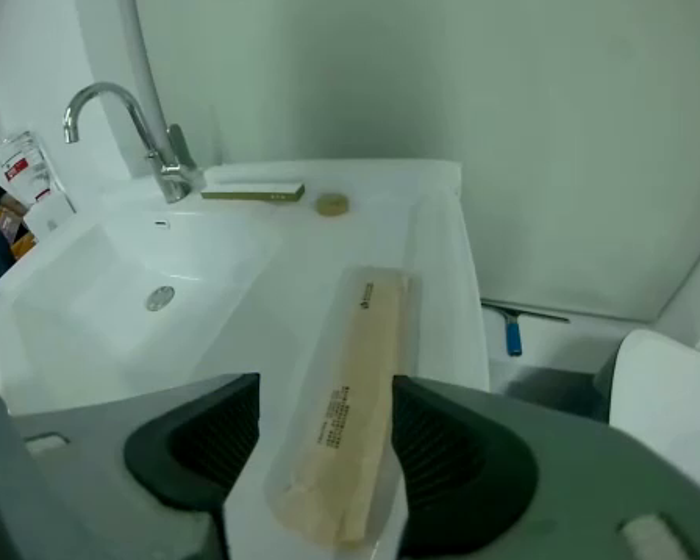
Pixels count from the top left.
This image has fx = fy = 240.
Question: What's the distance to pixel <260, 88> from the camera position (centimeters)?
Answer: 37.5 cm

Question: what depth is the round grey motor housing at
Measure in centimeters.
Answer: Not in frame

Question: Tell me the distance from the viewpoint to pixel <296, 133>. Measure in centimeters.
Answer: 43.4 cm

